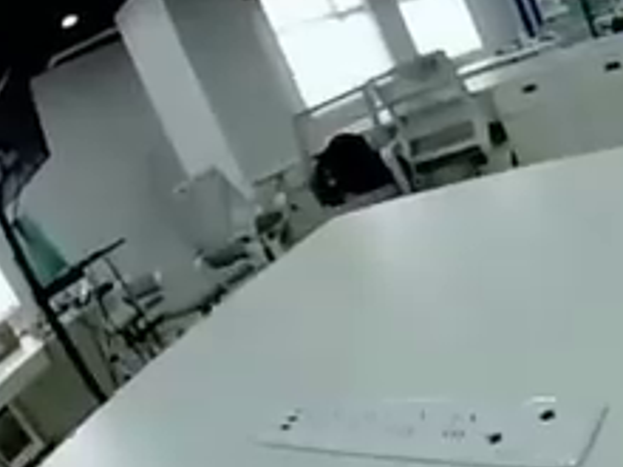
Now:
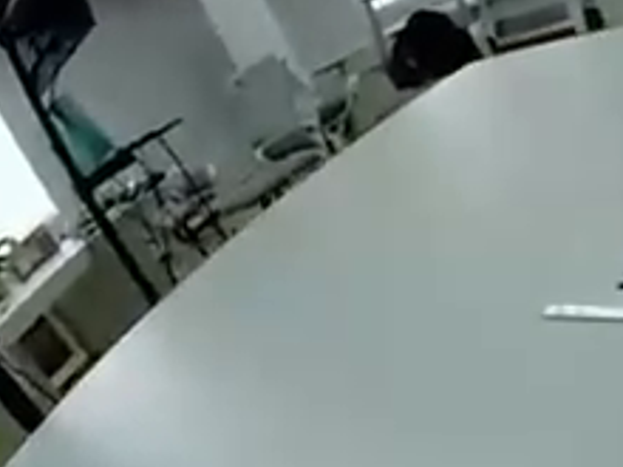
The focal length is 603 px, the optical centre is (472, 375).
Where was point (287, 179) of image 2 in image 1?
[223, 289]
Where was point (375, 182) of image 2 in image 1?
[228, 338]
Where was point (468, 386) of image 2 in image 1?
out of view
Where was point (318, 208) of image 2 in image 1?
[193, 354]
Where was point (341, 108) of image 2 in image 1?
[277, 218]
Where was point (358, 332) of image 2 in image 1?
[182, 447]
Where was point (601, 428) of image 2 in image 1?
out of view
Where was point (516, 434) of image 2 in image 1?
out of view
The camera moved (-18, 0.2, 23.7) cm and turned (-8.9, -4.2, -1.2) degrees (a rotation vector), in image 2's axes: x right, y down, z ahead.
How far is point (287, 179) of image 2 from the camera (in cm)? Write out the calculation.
In image 1: (223, 289)
Lens distortion: too large to triangulate
Estimated depth ≈ 274.8 cm
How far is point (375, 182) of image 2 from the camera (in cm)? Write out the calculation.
In image 1: (228, 338)
Lens distortion: too large to triangulate
Estimated depth ≈ 53.1 cm
